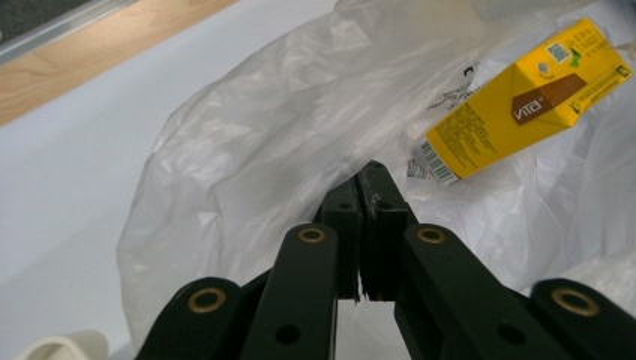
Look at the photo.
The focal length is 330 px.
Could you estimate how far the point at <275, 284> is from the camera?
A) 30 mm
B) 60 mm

B

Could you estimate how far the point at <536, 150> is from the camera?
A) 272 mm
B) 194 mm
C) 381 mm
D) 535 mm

A

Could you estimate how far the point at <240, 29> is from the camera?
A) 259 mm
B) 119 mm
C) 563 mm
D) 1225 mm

A

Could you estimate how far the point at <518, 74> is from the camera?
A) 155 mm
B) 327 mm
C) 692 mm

A

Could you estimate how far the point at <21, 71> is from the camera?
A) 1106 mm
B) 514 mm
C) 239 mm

C

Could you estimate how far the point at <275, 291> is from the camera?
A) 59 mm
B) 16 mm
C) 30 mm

A

